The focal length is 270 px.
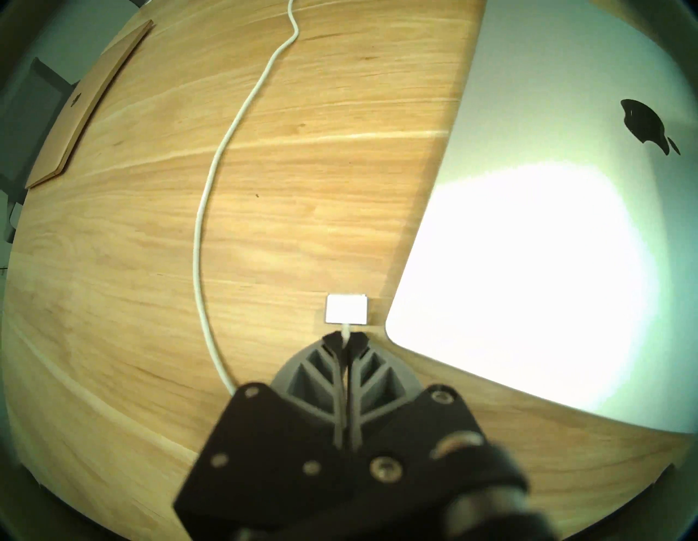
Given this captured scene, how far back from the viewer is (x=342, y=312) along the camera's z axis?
116 mm

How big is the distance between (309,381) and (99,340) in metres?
0.19

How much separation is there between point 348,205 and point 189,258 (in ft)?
0.35

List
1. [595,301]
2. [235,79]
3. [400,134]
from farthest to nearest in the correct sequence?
[235,79]
[400,134]
[595,301]

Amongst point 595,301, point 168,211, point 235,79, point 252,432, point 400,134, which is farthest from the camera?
point 235,79

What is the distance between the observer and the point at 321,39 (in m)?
0.19

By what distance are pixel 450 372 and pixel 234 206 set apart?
0.506 ft

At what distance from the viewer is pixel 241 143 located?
0.582ft

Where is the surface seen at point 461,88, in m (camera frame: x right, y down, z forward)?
(0.070, -0.111, 0.148)

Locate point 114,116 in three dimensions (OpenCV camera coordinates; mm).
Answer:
(-275, -180, 252)

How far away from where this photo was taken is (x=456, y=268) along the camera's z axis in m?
0.11

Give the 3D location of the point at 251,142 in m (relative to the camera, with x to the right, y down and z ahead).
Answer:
(-0.066, -0.087, 0.175)

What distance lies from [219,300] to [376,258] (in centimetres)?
9.4

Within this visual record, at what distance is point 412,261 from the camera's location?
113 mm

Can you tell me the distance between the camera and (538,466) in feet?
0.31

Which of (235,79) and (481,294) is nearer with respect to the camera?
(481,294)

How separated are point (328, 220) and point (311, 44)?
0.16 meters

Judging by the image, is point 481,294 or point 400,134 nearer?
point 481,294

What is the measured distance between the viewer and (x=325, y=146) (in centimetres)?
15.9

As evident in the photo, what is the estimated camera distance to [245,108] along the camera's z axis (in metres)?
0.19

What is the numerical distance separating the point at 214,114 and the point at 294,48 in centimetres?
8.6

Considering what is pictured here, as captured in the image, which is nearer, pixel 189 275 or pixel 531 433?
pixel 531 433

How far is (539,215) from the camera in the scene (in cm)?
10.5
